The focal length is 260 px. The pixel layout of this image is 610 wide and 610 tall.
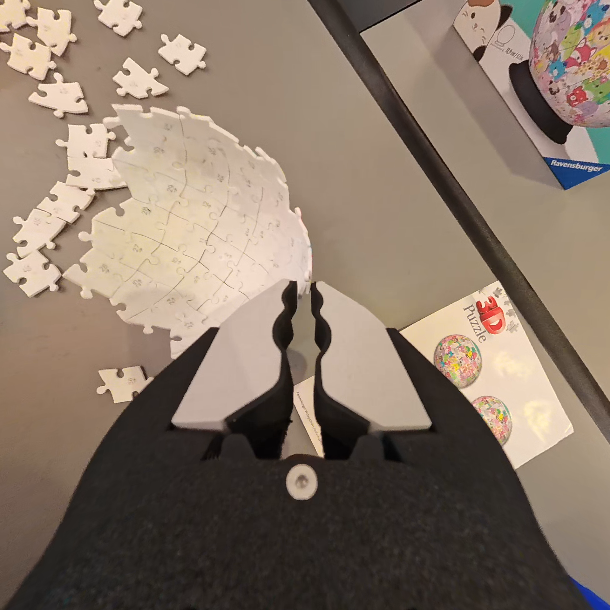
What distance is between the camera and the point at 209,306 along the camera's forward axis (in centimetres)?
18.6

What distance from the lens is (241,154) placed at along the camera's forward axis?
0.451 ft

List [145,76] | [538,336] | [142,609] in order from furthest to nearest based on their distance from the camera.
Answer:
[538,336] → [145,76] → [142,609]

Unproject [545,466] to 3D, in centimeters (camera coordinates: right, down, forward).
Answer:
(20.7, 14.0, 22.1)

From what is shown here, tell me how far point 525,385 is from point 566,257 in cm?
12.6

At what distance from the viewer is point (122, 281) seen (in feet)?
0.528

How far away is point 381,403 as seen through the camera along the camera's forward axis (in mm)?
68

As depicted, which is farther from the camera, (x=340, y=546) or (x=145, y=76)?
(x=145, y=76)

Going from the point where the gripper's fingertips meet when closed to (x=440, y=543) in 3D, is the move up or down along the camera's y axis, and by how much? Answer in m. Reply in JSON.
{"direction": "down", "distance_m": 0.050}

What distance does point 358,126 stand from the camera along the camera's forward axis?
0.227 metres

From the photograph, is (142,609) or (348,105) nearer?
(142,609)

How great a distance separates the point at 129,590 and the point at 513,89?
0.374 metres

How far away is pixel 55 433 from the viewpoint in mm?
185

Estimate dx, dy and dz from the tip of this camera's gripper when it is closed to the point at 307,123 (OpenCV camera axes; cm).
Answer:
(0.3, -14.8, 7.9)

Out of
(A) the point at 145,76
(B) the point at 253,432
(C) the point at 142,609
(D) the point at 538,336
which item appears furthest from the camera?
(D) the point at 538,336

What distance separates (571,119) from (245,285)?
0.299 m

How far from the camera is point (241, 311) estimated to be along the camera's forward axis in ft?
0.334

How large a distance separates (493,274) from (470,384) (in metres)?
0.100

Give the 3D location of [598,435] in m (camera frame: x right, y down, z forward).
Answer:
(0.261, 0.117, 0.228)

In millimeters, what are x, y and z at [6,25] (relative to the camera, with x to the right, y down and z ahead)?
(-233, -218, 200)

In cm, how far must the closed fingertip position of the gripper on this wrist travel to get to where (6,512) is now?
26.1

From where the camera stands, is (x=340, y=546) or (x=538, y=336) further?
(x=538, y=336)

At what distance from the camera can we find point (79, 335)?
0.628ft

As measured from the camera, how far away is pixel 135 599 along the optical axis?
1.44 inches

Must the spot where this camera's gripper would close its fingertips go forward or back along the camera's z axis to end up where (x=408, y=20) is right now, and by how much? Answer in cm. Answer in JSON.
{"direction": "forward", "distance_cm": 9.6}

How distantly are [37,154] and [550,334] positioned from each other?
45.2cm

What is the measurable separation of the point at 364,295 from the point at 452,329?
0.083 m
